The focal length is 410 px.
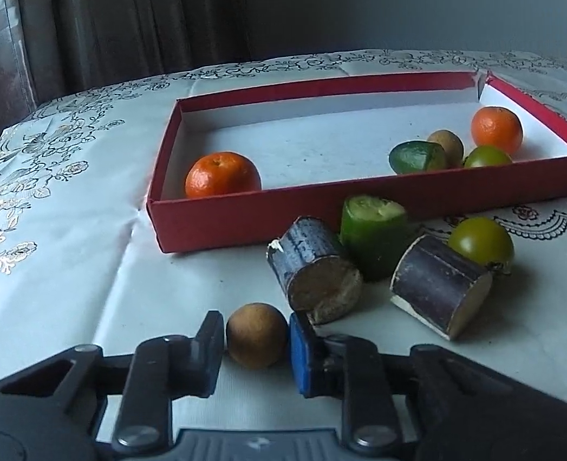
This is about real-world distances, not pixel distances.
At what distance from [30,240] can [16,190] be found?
0.336ft

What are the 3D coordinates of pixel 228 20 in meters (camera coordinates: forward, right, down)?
(1.187, -0.173, -0.686)

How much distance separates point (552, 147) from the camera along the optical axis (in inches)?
11.14

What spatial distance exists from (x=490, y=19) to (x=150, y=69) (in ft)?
3.225

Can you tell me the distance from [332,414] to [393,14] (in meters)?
1.227

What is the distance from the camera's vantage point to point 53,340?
17.2cm

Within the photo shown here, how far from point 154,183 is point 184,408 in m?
0.131

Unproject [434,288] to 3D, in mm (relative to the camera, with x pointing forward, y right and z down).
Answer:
(152, 60, 23)

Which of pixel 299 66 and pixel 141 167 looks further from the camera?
pixel 299 66

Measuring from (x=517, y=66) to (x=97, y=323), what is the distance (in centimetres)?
66.4

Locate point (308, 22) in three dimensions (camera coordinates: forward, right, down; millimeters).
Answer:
(1172, 89, -662)

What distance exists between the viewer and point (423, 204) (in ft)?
0.723

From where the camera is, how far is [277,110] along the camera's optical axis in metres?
0.363

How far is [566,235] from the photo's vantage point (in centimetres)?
20.7

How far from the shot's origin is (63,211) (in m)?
0.273

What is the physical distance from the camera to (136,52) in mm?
785

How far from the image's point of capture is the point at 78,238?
24.3 centimetres

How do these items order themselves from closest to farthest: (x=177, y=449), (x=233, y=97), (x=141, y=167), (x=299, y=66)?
(x=177, y=449), (x=141, y=167), (x=233, y=97), (x=299, y=66)

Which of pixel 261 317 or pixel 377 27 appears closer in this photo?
pixel 261 317

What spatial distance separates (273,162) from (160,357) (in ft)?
0.728

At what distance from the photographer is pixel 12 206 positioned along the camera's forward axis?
287mm

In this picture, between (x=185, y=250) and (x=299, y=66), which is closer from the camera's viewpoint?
(x=185, y=250)

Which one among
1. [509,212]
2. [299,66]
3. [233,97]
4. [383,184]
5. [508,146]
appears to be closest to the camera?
[383,184]
